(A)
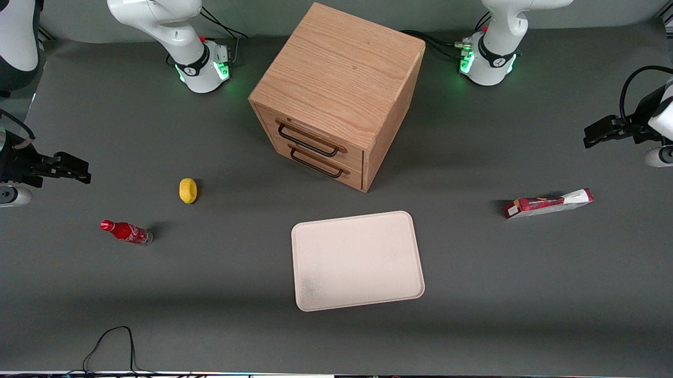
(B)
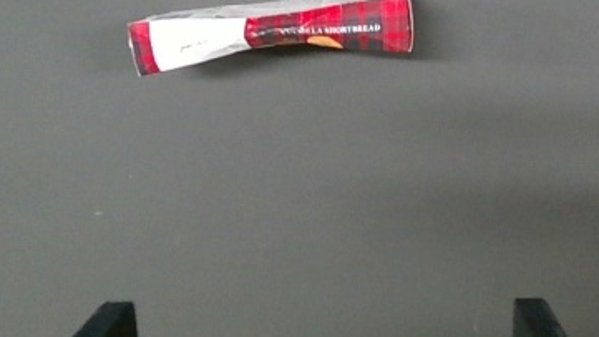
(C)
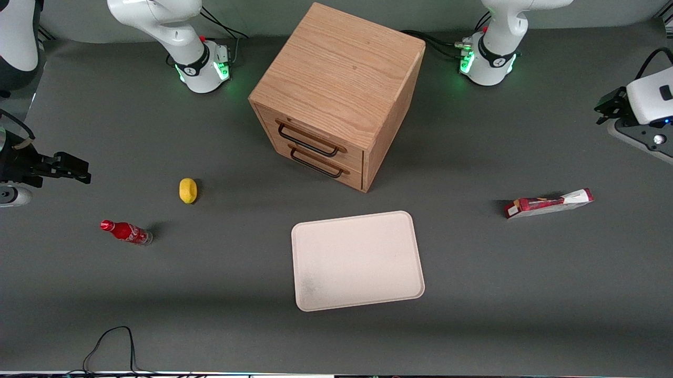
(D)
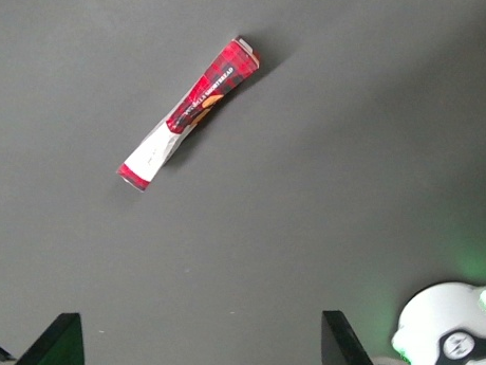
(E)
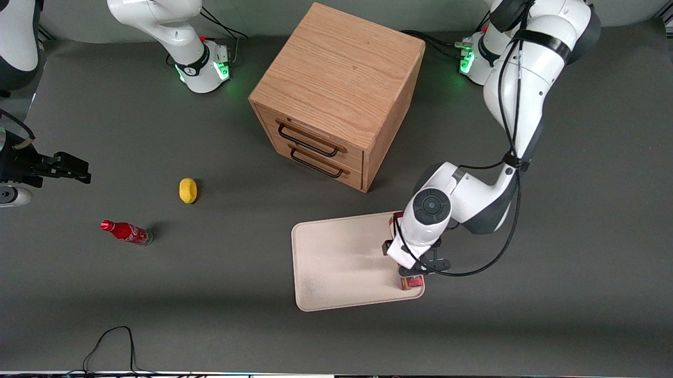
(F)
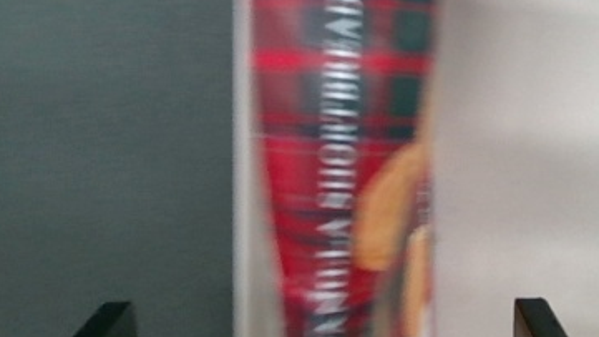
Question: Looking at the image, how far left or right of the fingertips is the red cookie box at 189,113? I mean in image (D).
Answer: 1.2 inches left

